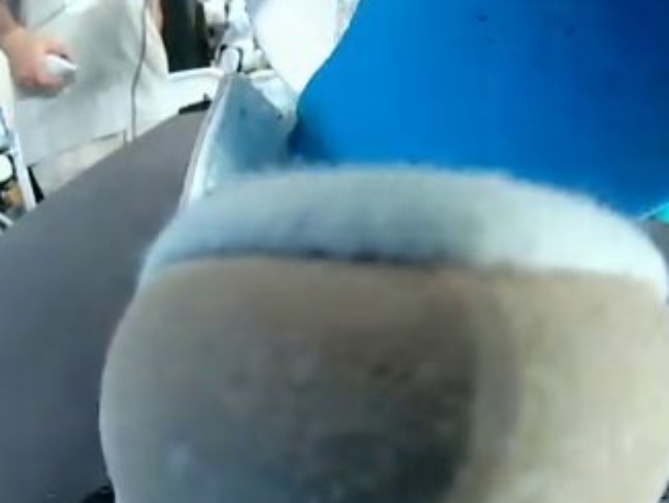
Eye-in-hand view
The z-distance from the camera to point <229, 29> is 110.4 in.
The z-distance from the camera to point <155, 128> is 27.8 in.
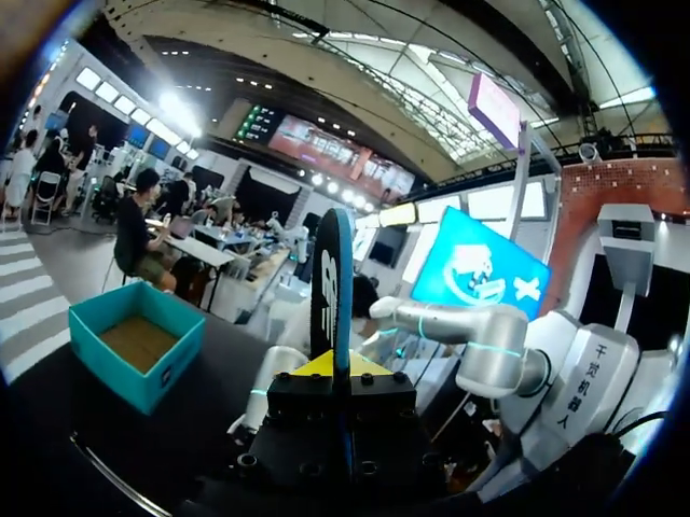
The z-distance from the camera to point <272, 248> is 153.7 in.
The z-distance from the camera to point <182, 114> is 160.3 in.
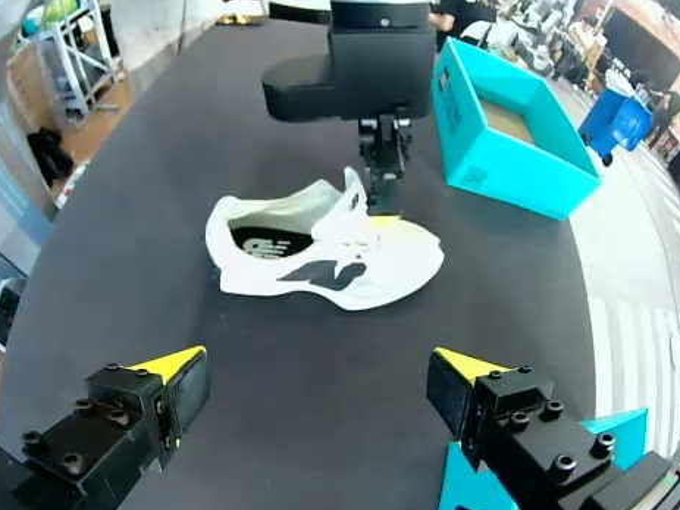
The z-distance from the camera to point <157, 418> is 2.6 in.
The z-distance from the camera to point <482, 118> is 15.7 in.
